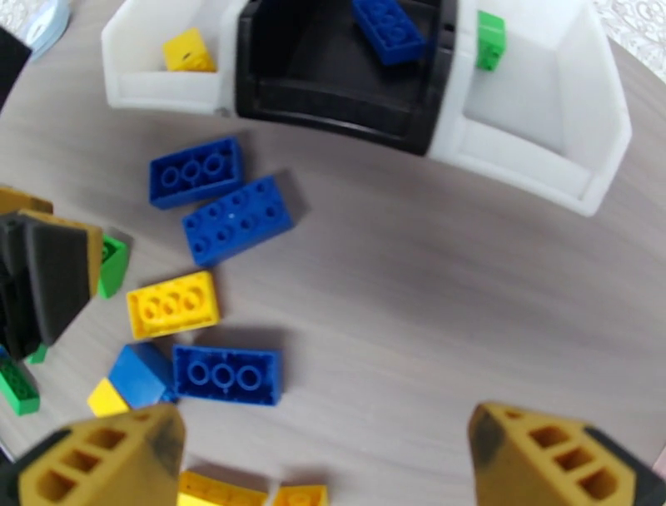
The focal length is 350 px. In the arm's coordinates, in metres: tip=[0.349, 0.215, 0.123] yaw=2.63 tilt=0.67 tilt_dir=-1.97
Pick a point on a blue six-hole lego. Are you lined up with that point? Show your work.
Blue six-hole lego: pixel (226, 375)
Where the gripper would land if it went straight down: (351, 373)
Error right in the picture ≈ -0.072 m
Error up in the picture ≈ -0.002 m
Picture right, in the arm's axes = (cos(yaw), sin(yaw)) = (cos(2.63), sin(2.63)) = (-0.872, 0.490)
Picture up, in the arm's axes = (-sin(yaw), cos(yaw)) = (-0.490, -0.872)
Move = error right × picture right + error up × picture up = -0.072 × (-0.872, 0.490) + (-0.002) × (-0.490, -0.872) = (0.064, -0.034) m
Target = tip + move = (0.349, 0.215) + (0.064, -0.034) = (0.413, 0.181) m
Distance to move = √(0.064² + (-0.034)²) = 0.072 m
Lined up (within 0.02 m)? 0.072 ≥ 0.02, so no
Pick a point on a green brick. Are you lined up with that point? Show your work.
Green brick: pixel (491, 38)
Where the gripper would land if it went straight down: (351, 373)
Error right in the picture ≈ 0.108 m
Error up in the picture ≈ 0.219 m
Picture right, in the arm's axes = (cos(yaw), sin(yaw)) = (cos(2.63), sin(2.63)) = (-0.872, 0.490)
Picture up, in the arm's axes = (-sin(yaw), cos(yaw)) = (-0.490, -0.872)
Move = error right × picture right + error up × picture up = 0.108 × (-0.872, 0.490) + 0.219 × (-0.490, -0.872) = (-0.201, -0.138) m
Target = tip + move = (0.349, 0.215) + (-0.201, -0.138) = (0.148, 0.077) m
Distance to move = √((-0.201)² + (-0.138)²) = 0.244 m
Lined up (within 0.02 m)? 0.244 ≥ 0.02, so no
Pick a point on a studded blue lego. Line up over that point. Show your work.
Studded blue lego: pixel (237, 219)
Where the gripper would land if it went straight down: (351, 373)
Error right in the picture ≈ -0.064 m
Error up in the picture ≈ 0.090 m
Picture right, in the arm's axes = (cos(yaw), sin(yaw)) = (cos(2.63), sin(2.63)) = (-0.872, 0.490)
Picture up, in the arm's axes = (-sin(yaw), cos(yaw)) = (-0.490, -0.872)
Move = error right × picture right + error up × picture up = -0.064 × (-0.872, 0.490) + 0.090 × (-0.490, -0.872) = (0.012, -0.110) m
Target = tip + move = (0.349, 0.215) + (0.012, -0.110) = (0.361, 0.105) m
Distance to move = √(0.012² + (-0.110)²) = 0.111 m
Already lined up (within 0.02 m)? 0.111 ≥ 0.02, so no
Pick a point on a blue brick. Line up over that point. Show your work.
Blue brick: pixel (387, 30)
Where the gripper would land if it went straight down: (351, 373)
Error right in the picture ≈ 0.032 m
Error up in the picture ≈ 0.228 m
Picture right, in the arm's axes = (cos(yaw), sin(yaw)) = (cos(2.63), sin(2.63)) = (-0.872, 0.490)
Picture up, in the arm's axes = (-sin(yaw), cos(yaw)) = (-0.490, -0.872)
Move = error right × picture right + error up × picture up = 0.032 × (-0.872, 0.490) + 0.228 × (-0.490, -0.872) = (-0.140, -0.183) m
Target = tip + move = (0.349, 0.215) + (-0.140, -0.183) = (0.209, 0.032) m
Distance to move = √((-0.140)² + (-0.183)²) = 0.230 m
Already lined up (within 0.02 m)? 0.230 ≥ 0.02, so no
